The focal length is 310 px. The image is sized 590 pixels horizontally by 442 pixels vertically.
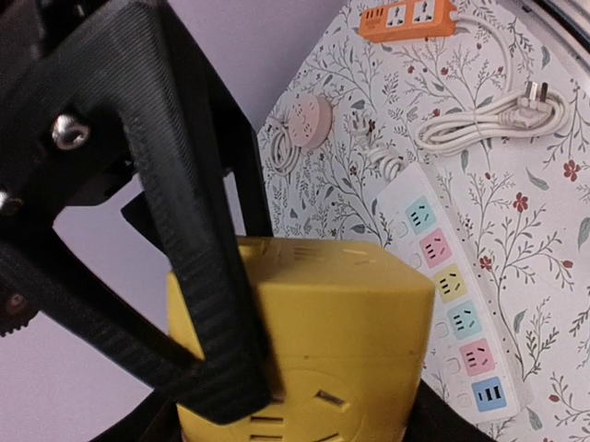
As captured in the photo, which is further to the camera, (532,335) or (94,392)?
(94,392)

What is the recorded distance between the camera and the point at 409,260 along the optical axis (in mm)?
342

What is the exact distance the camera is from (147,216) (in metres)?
0.126

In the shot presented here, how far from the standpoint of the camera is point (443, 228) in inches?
12.03

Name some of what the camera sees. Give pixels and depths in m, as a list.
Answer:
- cube [342, 313]: 0.059 m

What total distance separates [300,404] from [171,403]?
3.5 cm

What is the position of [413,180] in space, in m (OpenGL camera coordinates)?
(0.139, 0.041, -0.342)

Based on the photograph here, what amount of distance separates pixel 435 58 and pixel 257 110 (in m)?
0.555

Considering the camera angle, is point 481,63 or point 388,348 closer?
point 388,348

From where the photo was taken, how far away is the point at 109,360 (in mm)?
490

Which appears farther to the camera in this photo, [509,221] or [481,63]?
[481,63]

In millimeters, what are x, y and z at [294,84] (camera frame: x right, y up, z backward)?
(5, 289, -648)

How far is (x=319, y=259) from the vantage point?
7.9 cm

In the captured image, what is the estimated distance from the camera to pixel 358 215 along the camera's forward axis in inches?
18.33

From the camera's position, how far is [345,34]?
1.649 feet

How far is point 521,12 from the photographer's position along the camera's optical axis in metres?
0.233

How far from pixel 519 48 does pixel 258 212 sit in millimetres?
336
